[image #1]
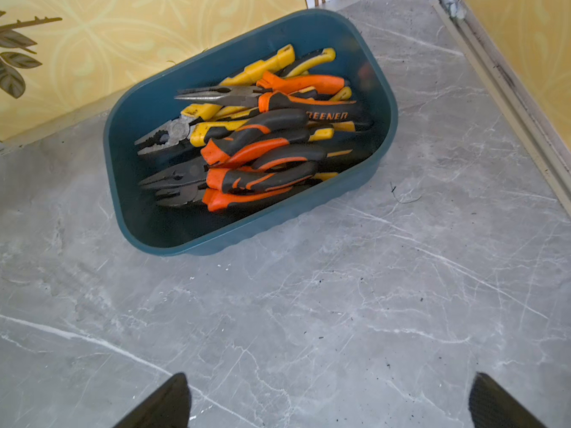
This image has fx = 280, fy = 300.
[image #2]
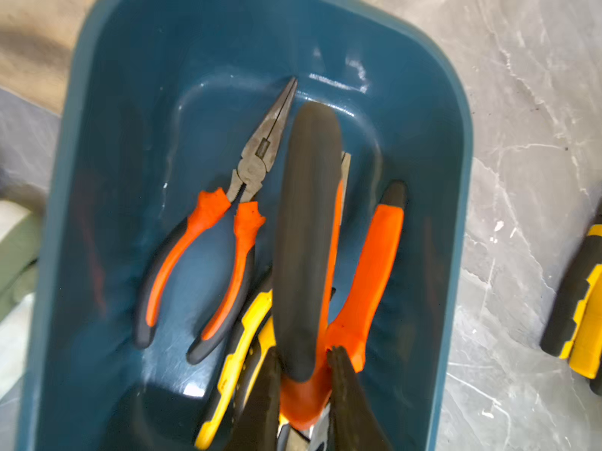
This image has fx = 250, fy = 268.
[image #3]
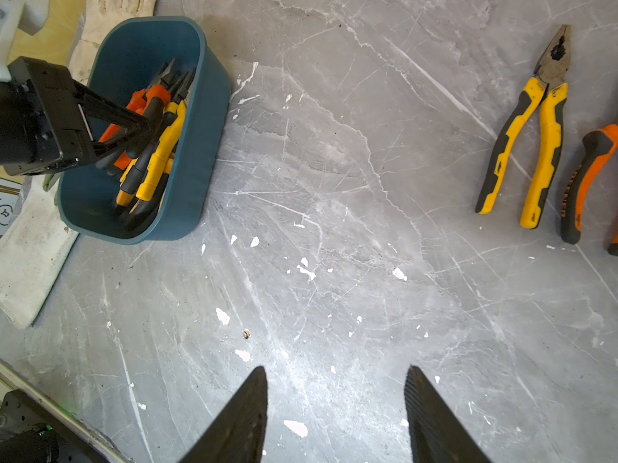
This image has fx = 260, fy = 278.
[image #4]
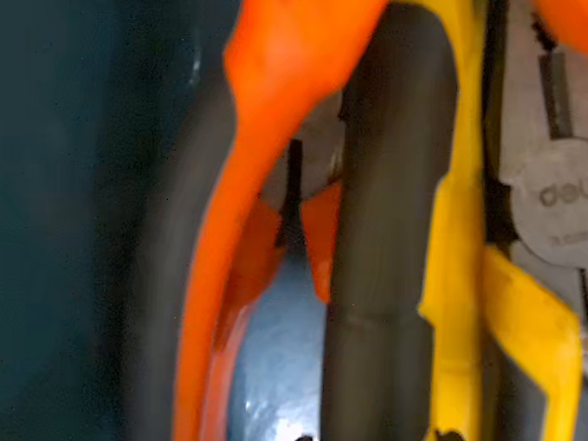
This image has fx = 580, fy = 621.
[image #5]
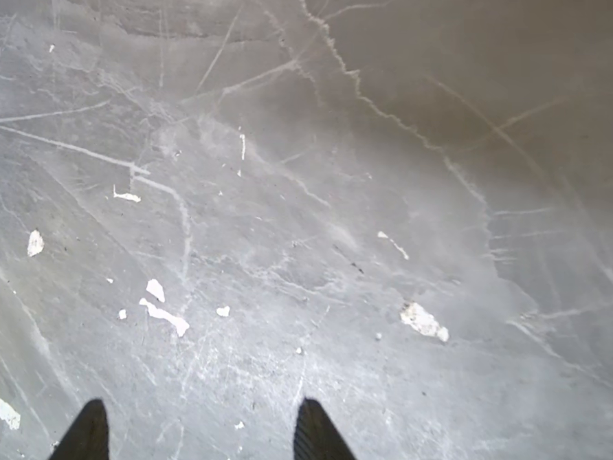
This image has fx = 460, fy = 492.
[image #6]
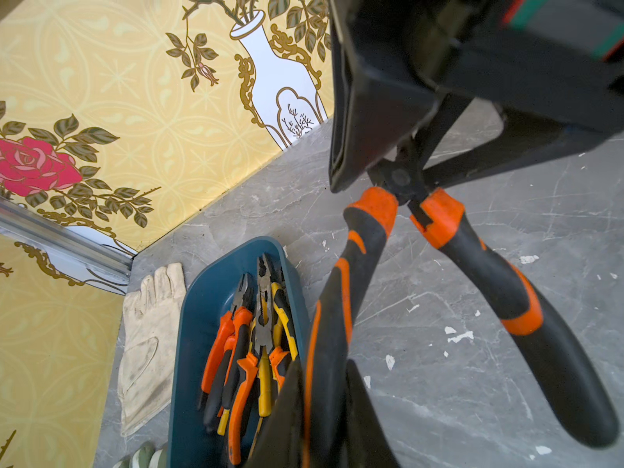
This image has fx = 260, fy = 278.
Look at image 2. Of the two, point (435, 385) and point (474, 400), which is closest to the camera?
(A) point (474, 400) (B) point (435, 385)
(B)

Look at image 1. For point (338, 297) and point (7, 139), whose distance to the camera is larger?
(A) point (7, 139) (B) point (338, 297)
(A)

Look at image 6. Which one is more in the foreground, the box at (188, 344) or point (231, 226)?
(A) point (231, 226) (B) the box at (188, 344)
(B)

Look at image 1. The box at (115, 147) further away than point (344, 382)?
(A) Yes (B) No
(A)

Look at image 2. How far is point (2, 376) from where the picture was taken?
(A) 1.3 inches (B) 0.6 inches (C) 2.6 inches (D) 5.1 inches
(D)

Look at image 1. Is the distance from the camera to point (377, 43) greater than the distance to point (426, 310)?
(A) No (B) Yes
(B)

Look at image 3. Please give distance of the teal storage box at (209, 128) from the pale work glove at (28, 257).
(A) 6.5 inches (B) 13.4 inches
(B)

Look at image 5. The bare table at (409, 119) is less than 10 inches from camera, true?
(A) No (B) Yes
(B)

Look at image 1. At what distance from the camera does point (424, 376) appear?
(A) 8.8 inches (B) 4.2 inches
(A)

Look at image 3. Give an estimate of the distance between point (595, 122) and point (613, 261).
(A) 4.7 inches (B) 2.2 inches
(A)

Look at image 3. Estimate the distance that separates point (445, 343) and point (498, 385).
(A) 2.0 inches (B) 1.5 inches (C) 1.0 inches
(A)

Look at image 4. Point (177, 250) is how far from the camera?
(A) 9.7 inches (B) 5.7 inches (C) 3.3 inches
(C)

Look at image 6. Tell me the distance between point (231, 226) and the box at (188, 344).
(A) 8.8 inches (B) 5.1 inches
(A)

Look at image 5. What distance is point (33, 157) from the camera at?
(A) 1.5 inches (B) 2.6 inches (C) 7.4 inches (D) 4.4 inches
(C)

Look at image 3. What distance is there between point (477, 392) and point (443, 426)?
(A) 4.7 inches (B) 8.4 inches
(B)

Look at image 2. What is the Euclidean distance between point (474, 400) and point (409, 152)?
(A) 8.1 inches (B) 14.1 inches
(A)

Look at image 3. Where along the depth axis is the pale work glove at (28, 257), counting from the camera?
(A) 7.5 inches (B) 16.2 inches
(B)

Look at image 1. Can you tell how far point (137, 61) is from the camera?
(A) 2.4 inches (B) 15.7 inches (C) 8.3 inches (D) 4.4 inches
(B)

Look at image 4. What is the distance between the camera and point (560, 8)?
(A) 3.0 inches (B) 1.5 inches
(A)

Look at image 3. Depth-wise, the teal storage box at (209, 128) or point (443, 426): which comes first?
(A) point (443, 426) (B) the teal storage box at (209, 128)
(A)

